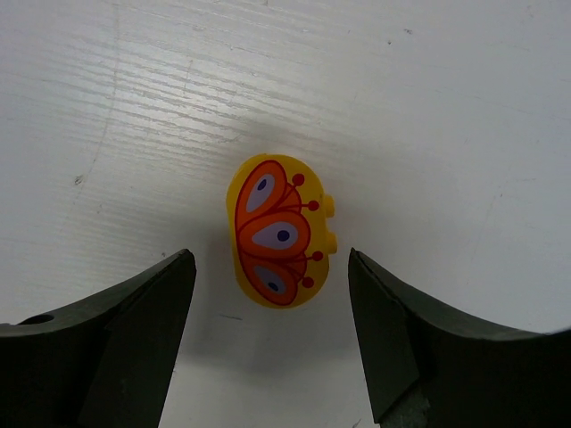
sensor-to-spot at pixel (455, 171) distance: 17.4 cm.
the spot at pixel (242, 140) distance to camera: 16.0 cm.
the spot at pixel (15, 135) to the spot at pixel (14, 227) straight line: 4.1 cm.
